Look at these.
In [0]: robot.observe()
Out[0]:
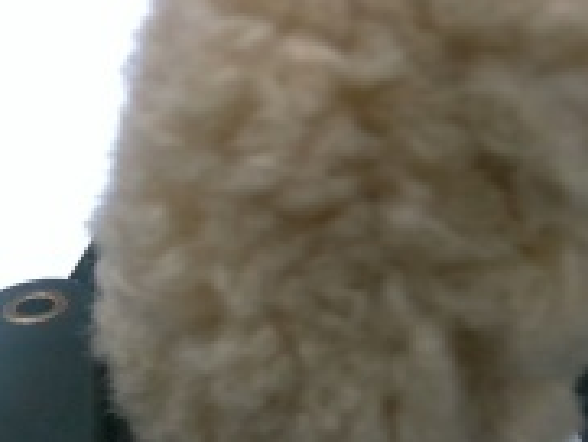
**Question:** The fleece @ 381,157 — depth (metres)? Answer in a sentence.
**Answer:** Relative to the camera, the fleece @ 381,157 sits at a depth of 0.061 meters.

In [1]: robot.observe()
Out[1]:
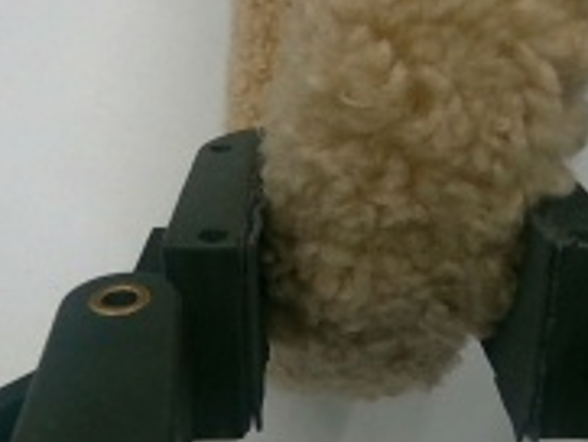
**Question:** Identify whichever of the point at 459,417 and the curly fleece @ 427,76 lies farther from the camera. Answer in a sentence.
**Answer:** Ranking the point at 459,417 and the curly fleece @ 427,76 by depth, the farther comes out as the point at 459,417.

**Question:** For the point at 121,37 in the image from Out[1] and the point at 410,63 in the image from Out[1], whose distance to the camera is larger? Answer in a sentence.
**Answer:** Of the point at 121,37 in the image from Out[1] and the point at 410,63 in the image from Out[1], the camera is farther from the point at 121,37 in the image from Out[1].

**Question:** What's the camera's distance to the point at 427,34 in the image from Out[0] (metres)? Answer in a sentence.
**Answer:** The point at 427,34 in the image from Out[0] has a depth from the camera of 0.060 meters.

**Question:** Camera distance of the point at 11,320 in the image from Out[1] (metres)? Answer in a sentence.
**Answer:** In camera coordinates, the point at 11,320 in the image from Out[1] has a depth of 0.165 meters.

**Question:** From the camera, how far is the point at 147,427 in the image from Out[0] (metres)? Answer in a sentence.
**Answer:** The distance from the camera to the point at 147,427 in the image from Out[0] is 0.066 meters.

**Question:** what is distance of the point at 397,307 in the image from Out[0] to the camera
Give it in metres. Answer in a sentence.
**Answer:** The camera sees the point at 397,307 in the image from Out[0] at a depth of 0.063 meters.

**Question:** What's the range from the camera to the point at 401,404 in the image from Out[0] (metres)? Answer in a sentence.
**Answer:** The distance between the lens and the point at 401,404 in the image from Out[0] is 0.064 meters.

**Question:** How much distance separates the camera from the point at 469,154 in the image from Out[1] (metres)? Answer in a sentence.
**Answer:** The camera is separated from the point at 469,154 in the image from Out[1] by 0.083 meters.

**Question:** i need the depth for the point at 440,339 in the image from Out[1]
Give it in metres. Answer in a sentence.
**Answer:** The depth of the point at 440,339 in the image from Out[1] is 0.093 meters.

